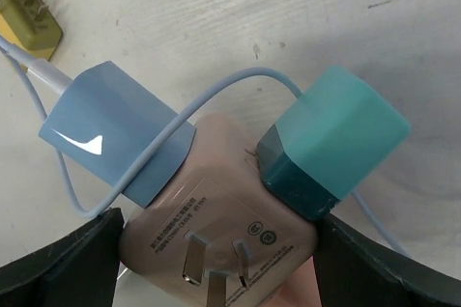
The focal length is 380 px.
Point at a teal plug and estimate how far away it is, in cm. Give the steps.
Location: (341, 128)
Edges: (275, 195), (377, 92)
Span in pixels = √((377 - 275)² + (195 - 92)²) = 145 px
Real span ≈ 4.4 cm
Distance = focal length · real span / span in pixels = 380 · 4.4 / 145 = 11.5 cm
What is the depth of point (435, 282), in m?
0.08
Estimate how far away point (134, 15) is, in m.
0.23
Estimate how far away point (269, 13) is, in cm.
18.9
